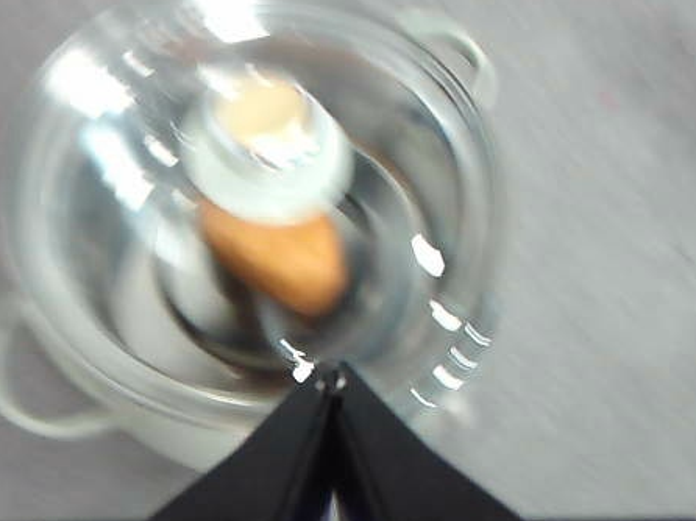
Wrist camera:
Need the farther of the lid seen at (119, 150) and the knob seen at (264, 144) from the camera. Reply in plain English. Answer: Comparing how far the lid seen at (119, 150) and the knob seen at (264, 144) are from the camera, the farther is the lid.
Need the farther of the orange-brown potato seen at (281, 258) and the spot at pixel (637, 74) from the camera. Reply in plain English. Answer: Comparing how far the orange-brown potato seen at (281, 258) and the spot at pixel (637, 74) are from the camera, the farther is the spot at pixel (637, 74).
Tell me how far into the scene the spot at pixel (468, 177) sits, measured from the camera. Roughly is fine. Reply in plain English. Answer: The estimated depth of the spot at pixel (468, 177) from the camera is 38 centimetres.
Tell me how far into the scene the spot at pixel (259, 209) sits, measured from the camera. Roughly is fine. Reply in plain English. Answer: The depth of the spot at pixel (259, 209) is 31 centimetres.
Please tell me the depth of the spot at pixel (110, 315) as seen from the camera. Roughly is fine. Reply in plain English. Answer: The spot at pixel (110, 315) lies at roughly 34 centimetres from the camera.
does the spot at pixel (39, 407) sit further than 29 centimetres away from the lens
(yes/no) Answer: Yes
